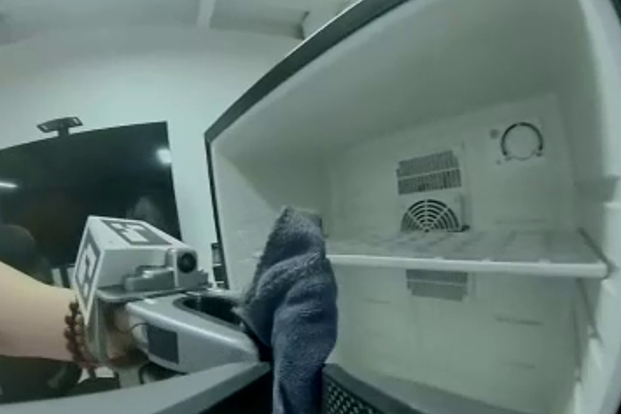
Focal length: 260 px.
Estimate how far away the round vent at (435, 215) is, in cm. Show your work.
Real span ≈ 6.9 cm
Edge pixels: (404, 215), (457, 215)
Span in pixels = 457 - 404 = 53 px
Distance = focal length × real span / span in pixels = 260 × 6.9 / 53 = 33.8 cm
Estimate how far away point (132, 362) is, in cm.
16.0
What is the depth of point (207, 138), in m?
0.343
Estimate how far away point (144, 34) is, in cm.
157.2
